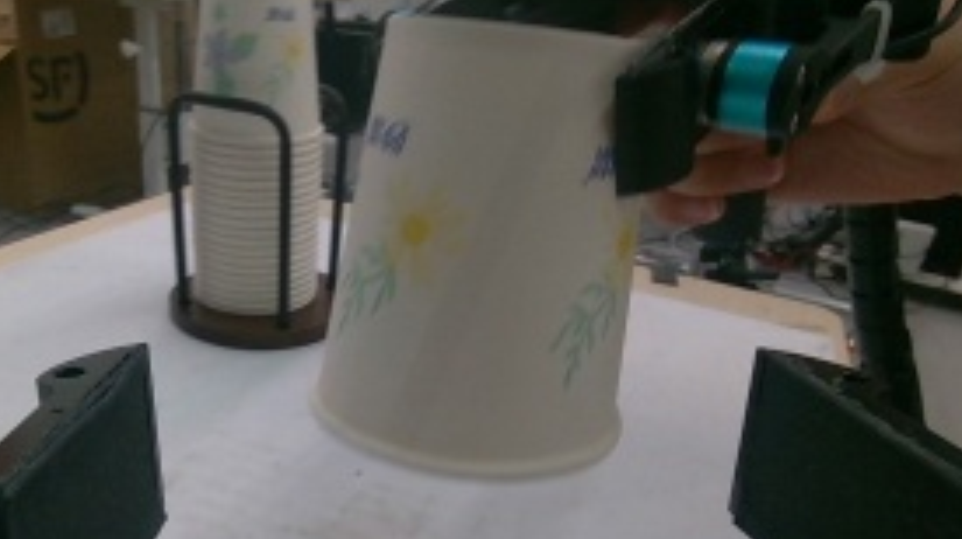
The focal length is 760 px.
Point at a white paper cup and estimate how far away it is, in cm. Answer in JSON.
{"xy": [467, 386], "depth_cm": 14.1}
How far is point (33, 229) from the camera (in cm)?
247.3
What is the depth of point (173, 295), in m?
0.46
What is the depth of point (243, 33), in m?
0.37
